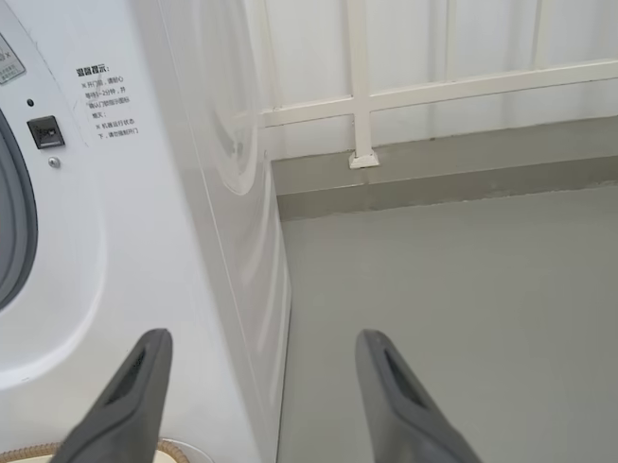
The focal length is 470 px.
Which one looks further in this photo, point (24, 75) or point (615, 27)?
point (615, 27)

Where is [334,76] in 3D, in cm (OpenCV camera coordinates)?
(5.8, -39.0, 127.8)

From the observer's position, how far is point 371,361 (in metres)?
0.096

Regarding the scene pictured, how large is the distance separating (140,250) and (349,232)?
809 mm

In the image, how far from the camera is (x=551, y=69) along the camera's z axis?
47.56 inches

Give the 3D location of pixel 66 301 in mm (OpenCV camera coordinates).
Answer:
(-227, 64, 407)

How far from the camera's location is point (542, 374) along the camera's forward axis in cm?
68.6

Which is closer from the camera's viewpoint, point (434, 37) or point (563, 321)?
point (563, 321)

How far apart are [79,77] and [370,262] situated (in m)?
0.778

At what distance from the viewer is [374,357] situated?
96mm

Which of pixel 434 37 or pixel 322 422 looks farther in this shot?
pixel 434 37

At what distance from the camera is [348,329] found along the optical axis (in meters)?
0.822

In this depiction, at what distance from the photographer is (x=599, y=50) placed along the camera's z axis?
1.202 metres

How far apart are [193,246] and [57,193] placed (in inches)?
4.71

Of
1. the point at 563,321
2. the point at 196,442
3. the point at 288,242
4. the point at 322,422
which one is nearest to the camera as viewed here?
the point at 196,442

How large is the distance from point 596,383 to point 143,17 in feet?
2.311

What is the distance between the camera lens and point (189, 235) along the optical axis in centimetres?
35.4

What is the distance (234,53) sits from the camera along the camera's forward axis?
57.7cm

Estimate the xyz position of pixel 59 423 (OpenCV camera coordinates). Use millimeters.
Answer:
(-280, 214, 465)

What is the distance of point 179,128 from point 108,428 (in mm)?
304

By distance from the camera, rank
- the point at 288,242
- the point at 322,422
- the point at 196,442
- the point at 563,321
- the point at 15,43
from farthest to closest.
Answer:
the point at 288,242, the point at 563,321, the point at 322,422, the point at 196,442, the point at 15,43

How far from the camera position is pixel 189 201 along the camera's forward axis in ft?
1.147

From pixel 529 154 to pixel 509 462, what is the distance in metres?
0.838
